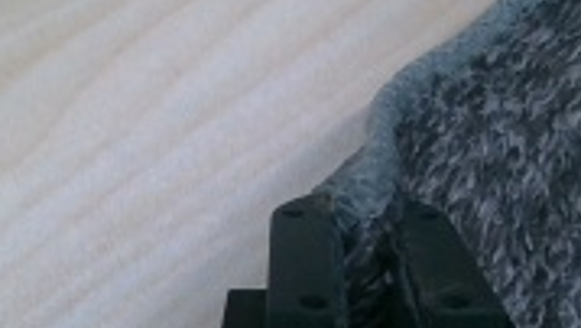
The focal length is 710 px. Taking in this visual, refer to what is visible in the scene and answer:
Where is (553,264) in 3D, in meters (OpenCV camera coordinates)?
(0.040, 0.015, 0.105)

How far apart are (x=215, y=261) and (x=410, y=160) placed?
0.136 ft

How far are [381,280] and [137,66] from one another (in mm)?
77

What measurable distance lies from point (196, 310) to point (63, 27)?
6.9cm

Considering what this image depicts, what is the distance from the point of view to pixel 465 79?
0.107 metres

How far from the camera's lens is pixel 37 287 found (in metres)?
0.120

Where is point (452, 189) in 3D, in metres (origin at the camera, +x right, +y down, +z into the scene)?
(0.024, 0.004, 0.105)

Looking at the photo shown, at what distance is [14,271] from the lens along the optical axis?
12.2cm

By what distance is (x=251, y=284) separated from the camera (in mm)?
123

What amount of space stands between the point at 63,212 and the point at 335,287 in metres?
0.067

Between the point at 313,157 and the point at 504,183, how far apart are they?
0.137ft

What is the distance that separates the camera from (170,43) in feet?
0.490

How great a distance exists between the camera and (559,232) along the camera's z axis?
107 mm

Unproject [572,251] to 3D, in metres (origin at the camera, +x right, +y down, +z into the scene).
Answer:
(0.043, 0.013, 0.106)

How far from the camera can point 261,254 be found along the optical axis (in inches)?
4.98

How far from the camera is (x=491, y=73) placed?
0.107 m

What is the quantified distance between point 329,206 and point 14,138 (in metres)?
0.069

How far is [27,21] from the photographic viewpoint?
0.491ft
